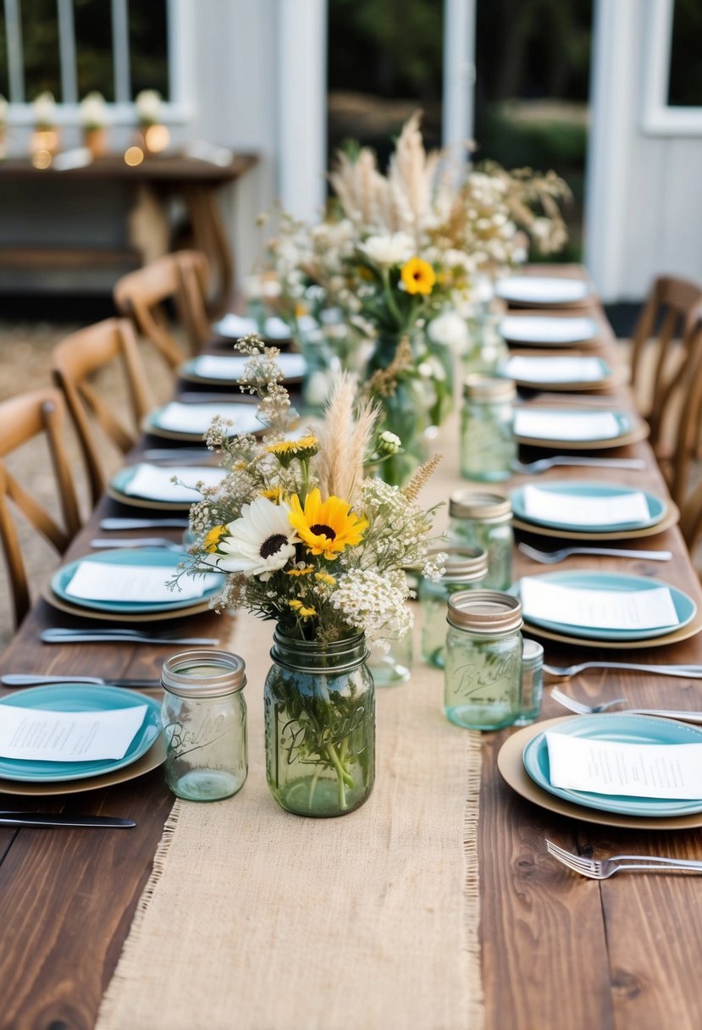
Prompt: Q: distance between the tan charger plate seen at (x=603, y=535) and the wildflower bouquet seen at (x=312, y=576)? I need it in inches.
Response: 33.3 in

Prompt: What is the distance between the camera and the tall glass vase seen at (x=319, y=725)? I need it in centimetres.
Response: 195.4 cm

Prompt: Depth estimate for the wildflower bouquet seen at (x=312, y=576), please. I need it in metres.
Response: 1.914 m

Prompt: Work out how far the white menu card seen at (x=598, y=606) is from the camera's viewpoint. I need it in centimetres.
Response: 241.3 cm

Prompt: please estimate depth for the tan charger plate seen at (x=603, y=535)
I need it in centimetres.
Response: 266.4 cm

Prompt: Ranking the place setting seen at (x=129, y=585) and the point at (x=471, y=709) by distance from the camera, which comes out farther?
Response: The place setting seen at (x=129, y=585)

